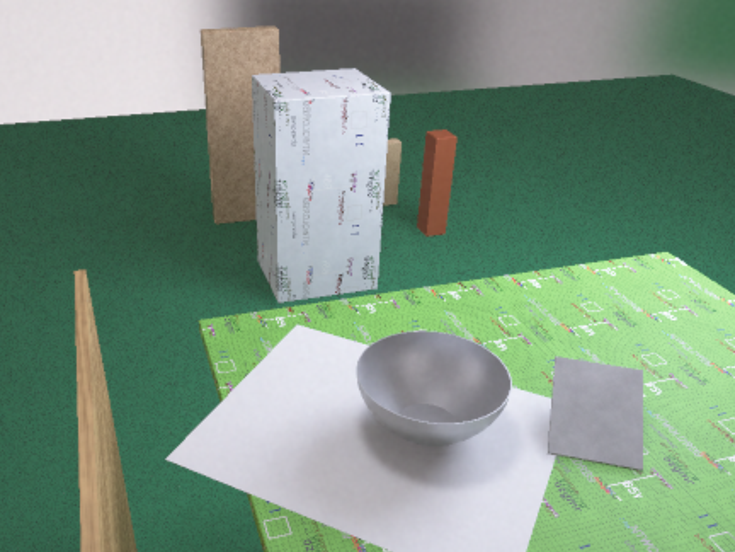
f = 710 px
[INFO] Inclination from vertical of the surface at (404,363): 33 deg
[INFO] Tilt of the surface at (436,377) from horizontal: 49 deg
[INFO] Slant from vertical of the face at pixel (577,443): 67 deg
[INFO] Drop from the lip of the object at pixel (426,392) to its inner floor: 10.3cm
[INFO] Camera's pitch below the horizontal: 29 deg
